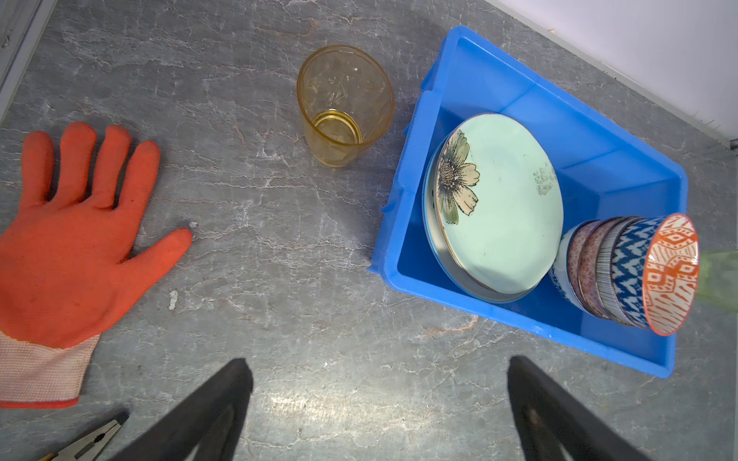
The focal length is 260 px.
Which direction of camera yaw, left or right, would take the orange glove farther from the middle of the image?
right
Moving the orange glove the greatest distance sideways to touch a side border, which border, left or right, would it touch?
right
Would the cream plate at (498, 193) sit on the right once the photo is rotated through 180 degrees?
no
